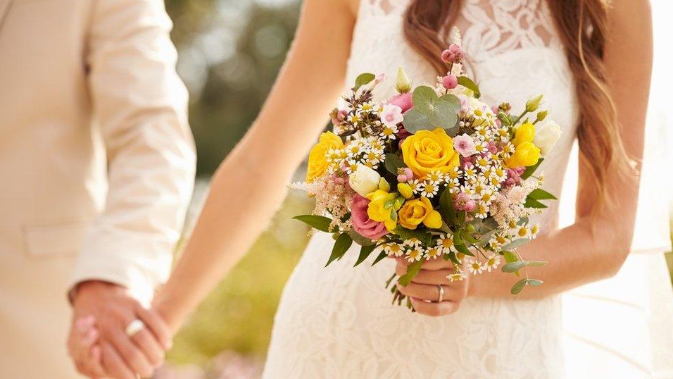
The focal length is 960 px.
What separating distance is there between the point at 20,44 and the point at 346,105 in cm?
172

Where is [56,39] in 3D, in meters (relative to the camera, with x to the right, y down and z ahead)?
(-1.06, -0.57, 3.63)

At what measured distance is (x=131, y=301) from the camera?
3374 mm

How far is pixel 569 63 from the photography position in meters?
2.87

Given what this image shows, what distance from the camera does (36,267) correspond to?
3.58m

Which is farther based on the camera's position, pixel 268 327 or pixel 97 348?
pixel 268 327

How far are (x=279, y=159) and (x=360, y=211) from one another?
1144 millimetres

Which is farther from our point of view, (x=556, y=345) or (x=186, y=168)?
(x=186, y=168)

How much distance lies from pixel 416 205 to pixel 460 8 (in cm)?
101

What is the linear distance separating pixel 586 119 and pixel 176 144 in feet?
5.39

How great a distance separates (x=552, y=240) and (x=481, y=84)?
504mm

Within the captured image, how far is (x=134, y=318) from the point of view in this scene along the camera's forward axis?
333 cm

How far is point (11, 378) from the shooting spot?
11.6 feet

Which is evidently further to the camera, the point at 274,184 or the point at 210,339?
the point at 210,339

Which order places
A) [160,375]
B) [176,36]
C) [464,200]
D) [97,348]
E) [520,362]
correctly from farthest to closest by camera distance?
[176,36] > [160,375] > [97,348] > [520,362] > [464,200]

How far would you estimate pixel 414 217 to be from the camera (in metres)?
2.16

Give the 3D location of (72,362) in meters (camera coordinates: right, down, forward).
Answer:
(-1.01, 0.66, 3.65)

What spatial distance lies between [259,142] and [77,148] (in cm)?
84

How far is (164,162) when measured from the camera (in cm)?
365

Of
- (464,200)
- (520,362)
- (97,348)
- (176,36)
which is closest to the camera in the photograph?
(464,200)

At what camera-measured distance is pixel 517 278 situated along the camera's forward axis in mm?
2686

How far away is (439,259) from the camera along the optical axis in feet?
7.84

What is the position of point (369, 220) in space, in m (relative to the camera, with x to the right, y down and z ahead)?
(0.08, 0.07, 2.20)
